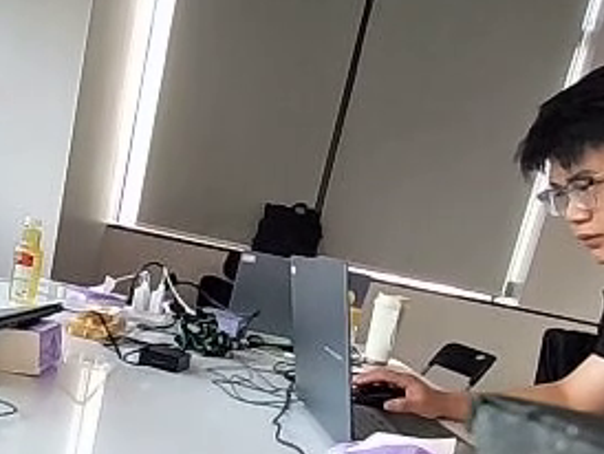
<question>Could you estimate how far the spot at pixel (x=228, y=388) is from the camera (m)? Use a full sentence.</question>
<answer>In this image, the depth of the spot at pixel (x=228, y=388) is roughly 1.009 m.</answer>
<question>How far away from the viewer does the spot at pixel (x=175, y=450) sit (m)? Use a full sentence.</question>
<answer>Seen from the camera, the spot at pixel (x=175, y=450) lies at a depth of 0.658 m.</answer>
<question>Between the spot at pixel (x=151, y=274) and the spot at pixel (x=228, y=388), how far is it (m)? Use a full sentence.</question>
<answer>The segment joining the spot at pixel (x=228, y=388) and the spot at pixel (x=151, y=274) has a length of 0.598 m.</answer>
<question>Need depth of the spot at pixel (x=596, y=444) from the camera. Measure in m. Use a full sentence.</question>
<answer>Seen from the camera, the spot at pixel (x=596, y=444) lies at a depth of 0.073 m.</answer>
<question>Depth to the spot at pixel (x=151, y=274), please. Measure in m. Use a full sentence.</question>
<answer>The spot at pixel (x=151, y=274) has a depth from the camera of 1.539 m.</answer>
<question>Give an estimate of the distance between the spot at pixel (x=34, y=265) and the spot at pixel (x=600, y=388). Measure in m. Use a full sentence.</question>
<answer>Between the spot at pixel (x=34, y=265) and the spot at pixel (x=600, y=388), the distance is 1.117 m.</answer>
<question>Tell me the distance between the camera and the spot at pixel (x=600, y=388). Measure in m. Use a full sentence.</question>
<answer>Along the camera's viewing axis, the spot at pixel (x=600, y=388) is 1.210 m out.</answer>
